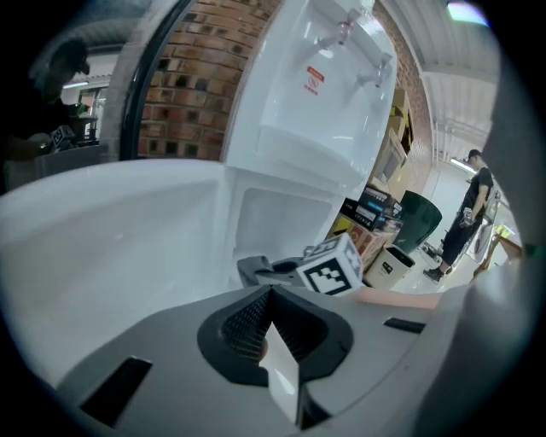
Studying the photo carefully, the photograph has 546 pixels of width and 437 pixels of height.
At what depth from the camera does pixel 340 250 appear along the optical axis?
5.92 inches

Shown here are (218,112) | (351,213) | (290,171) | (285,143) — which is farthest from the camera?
(351,213)

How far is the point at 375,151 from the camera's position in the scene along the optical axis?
0.227m

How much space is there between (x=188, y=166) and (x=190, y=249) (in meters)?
0.127

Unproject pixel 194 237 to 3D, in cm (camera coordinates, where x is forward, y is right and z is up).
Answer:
(16.7, -11.3, -3.1)

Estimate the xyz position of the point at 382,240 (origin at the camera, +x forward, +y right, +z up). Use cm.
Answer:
(50.2, 52.3, -11.6)

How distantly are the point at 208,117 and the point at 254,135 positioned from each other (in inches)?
15.66

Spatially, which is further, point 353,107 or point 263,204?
point 263,204

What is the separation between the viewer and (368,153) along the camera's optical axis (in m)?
0.233

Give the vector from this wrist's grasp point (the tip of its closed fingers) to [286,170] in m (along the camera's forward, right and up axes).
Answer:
(0.055, 0.009, 0.115)

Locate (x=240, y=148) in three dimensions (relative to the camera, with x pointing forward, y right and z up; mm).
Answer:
(135, -38, 78)

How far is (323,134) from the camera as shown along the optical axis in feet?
0.652

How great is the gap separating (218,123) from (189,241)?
437 millimetres

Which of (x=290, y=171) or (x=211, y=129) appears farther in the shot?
(x=211, y=129)

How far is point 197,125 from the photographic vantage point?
0.357 m

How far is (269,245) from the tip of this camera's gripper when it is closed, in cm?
41.0

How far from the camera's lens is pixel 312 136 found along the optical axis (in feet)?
0.632

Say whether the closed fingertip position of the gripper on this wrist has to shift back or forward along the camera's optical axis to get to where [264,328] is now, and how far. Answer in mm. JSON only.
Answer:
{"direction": "back", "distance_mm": 21}

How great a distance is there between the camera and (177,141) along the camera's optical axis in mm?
354

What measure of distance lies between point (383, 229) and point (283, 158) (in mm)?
641

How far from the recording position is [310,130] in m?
0.185

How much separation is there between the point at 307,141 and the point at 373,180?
0.415m

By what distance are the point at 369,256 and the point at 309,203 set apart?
440mm

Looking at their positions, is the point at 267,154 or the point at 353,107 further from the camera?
the point at 353,107

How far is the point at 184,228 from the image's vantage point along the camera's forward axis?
15.1 cm

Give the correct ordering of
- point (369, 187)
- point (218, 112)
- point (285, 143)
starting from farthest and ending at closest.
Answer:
point (369, 187)
point (218, 112)
point (285, 143)

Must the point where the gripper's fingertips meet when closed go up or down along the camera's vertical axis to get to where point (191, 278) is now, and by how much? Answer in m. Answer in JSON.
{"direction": "down", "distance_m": 0.062}
